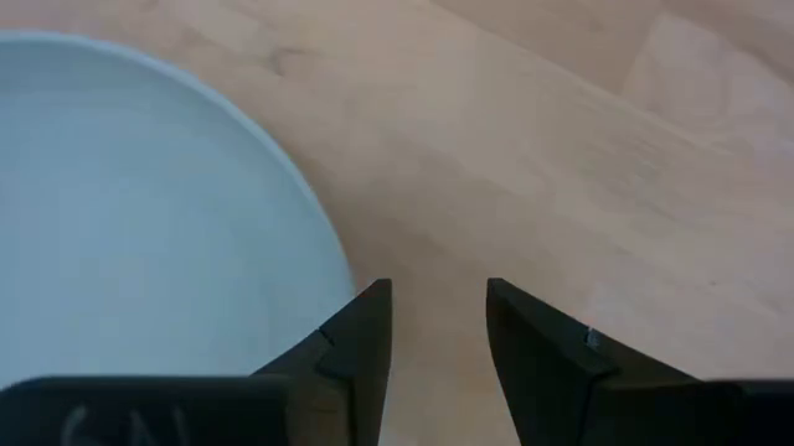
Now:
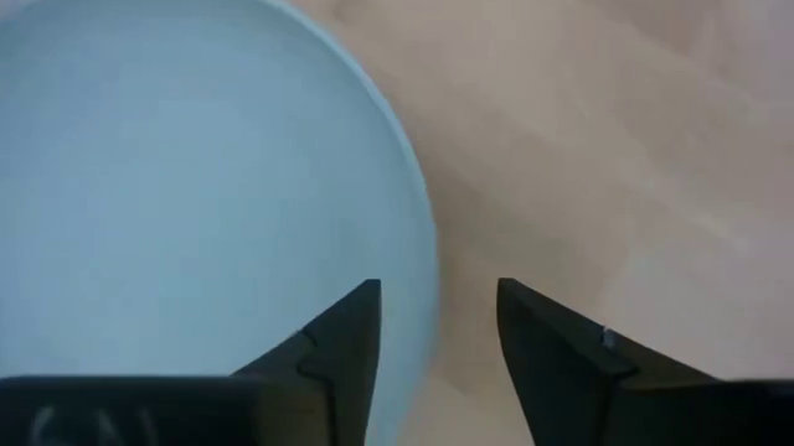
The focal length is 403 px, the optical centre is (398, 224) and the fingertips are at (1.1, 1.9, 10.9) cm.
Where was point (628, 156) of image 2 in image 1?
[570, 193]
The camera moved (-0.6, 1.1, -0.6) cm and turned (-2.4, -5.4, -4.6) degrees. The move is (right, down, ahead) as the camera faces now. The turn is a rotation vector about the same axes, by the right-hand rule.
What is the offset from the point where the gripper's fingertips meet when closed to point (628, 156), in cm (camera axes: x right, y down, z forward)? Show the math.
Same point in image 1: (570, 193)
Lens distortion: small
With the camera's turn undone = (570, 193) rotated by (2.4, 5.4, 4.6) degrees = (620, 190)
Disparity in y = 190 − 156 = 34 px
Pixels from centre = 190 − 224 = -34 px
Depth = (focal length × move down − pixels from centre × move ahead) / disparity = (403 × 1.1 − (-34) × (-0.6)) / 34 = (443.3 − 20.4) / 34 = 422.9 / 34 = 12.4 cm
Right of the camera = (x − centre x) × depth / focal length = (628 − 398) × 12.4 / 403 = 7.1 cm
Down from the camera = (y − centre y) × depth / focal length = (156 − 224) × 12.4 / 403 = -2.1 cm
From the fingertips = (right, down, depth) − fingertips = (7.1, -2.1, 12.4) − (1.1, 1.9, 10.9) = (6.0, -4.0, 1.5) cm
Between the fingers? no
